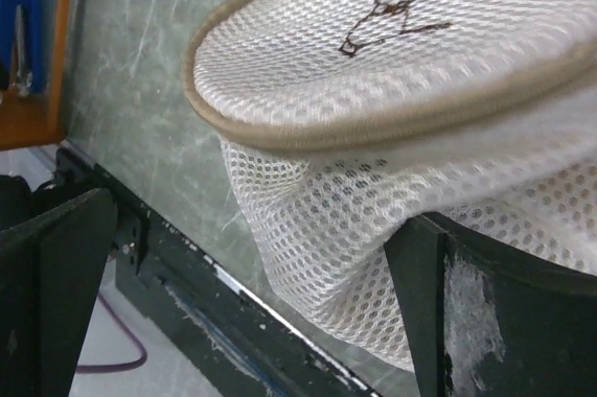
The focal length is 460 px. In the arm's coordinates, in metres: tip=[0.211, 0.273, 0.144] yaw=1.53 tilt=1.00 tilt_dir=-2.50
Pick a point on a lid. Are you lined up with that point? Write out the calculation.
Lid: at (356, 54)
Spot straight below the gripper: (262, 196)
Error right in the image: about 0.020 m
Error up in the image: about 0.047 m
Image right, in the arm's axes = (cos(yaw), sin(yaw)) = (cos(1.53), sin(1.53)) = (0.041, 0.999)
Image up, in the arm's axes = (-sin(yaw), cos(yaw)) = (-0.999, 0.041)
Move = error right * image right + error up * image up = 0.020 * (0.041, 0.999) + 0.047 * (-0.999, 0.041) = (-0.046, 0.022) m
Goal = tip + move = (0.211, 0.273) + (-0.046, 0.022) = (0.165, 0.295) m
Length of the move = sqrt((-0.046)^2 + 0.022^2) = 0.051 m
Lined up (within 0.02 m)? 0.051 >= 0.02, so no
